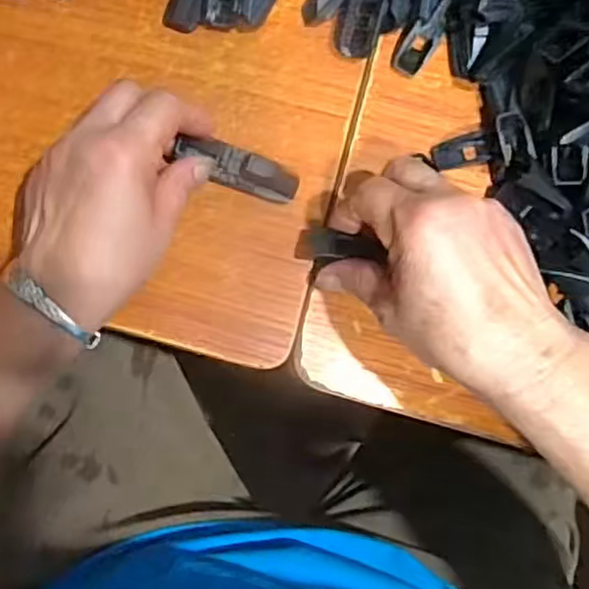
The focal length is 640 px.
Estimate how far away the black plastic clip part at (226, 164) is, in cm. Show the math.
Edges: (173, 145), (298, 190)
True size ≈ 7.6 cm
Size in pixels = sqrt((298 - 173)^2 + (190 - 145)^2) = 133 px
Depth = focal length * true size / size in pixels = 640 * 7.6 / 133 = 36.6 cm
